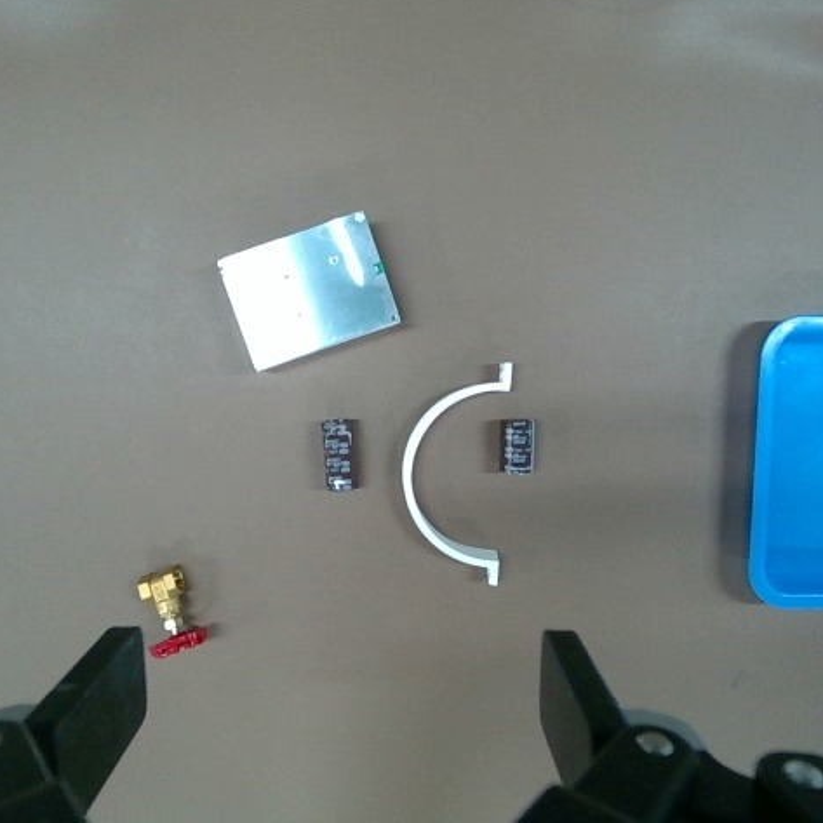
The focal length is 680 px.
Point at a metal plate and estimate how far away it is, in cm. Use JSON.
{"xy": [307, 291], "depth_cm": 56.5}
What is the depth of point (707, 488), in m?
0.626
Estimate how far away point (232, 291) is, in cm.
56.3
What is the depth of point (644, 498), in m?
0.625
